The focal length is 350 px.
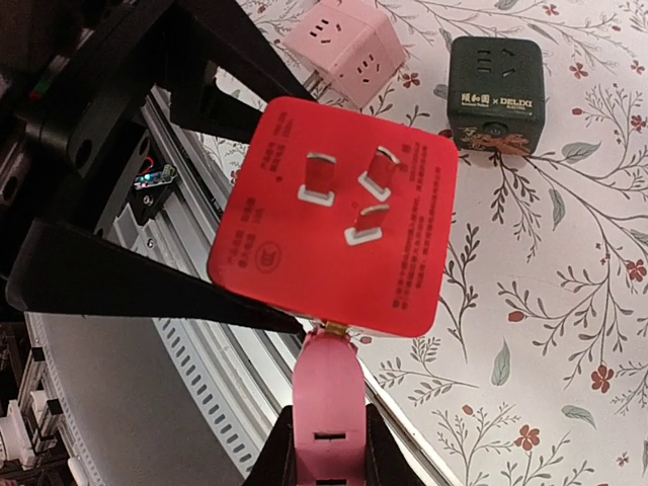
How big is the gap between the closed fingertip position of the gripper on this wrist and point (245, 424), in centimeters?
22.0

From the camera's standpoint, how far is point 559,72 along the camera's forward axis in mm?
192

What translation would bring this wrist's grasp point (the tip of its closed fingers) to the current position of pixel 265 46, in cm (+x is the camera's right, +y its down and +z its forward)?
(-2.0, -11.3, 0.2)

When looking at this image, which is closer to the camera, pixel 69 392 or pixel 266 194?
pixel 266 194

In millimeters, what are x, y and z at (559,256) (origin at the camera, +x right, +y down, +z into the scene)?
(149, 10, 186)

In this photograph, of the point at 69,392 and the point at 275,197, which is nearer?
the point at 275,197

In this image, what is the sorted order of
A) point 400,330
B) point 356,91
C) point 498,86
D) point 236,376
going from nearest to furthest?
point 400,330 < point 498,86 < point 356,91 < point 236,376

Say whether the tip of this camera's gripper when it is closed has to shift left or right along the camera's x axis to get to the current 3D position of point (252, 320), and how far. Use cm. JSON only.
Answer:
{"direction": "left", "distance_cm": 2.0}

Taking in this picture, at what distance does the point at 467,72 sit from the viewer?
168 millimetres

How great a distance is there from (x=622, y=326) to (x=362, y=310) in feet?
0.66

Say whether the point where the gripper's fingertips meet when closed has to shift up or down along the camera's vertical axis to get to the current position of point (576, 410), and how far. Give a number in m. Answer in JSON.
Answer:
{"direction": "down", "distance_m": 0.058}

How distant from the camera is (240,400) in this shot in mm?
275

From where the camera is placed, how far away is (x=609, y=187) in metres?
0.17

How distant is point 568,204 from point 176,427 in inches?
15.89

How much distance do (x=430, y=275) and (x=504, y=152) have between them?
16.1 centimetres

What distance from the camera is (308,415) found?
0.07 m

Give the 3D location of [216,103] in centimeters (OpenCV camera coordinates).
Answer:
(-4.4, -5.6, 12.8)

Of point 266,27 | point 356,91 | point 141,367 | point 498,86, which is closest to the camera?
point 498,86

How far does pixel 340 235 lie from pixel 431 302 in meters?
0.03

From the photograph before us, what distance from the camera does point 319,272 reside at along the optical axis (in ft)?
0.28

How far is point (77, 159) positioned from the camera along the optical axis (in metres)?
0.07

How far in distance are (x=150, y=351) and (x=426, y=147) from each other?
35.5 centimetres

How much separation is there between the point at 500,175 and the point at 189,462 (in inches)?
15.37

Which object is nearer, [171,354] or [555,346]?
[555,346]

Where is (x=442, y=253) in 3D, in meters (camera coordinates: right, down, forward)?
(0.031, 0.003, 0.087)

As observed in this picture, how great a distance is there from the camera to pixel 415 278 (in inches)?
3.35

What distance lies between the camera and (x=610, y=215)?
0.17 meters
